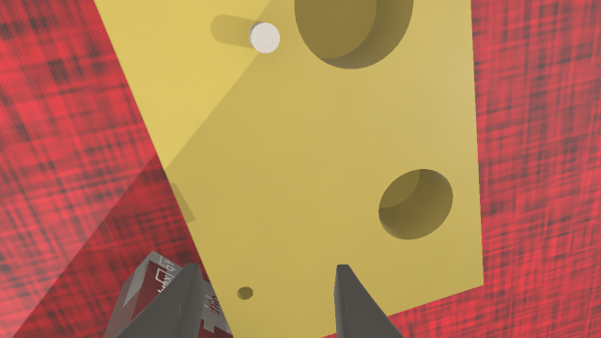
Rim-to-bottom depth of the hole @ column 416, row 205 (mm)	34
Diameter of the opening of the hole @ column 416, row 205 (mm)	37
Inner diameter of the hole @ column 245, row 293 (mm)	8
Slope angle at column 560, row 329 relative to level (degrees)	0
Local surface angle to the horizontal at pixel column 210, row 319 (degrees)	90
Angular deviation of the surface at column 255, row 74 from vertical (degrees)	90
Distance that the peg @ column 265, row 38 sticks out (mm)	13
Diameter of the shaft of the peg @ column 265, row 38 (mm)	10
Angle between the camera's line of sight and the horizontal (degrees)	66
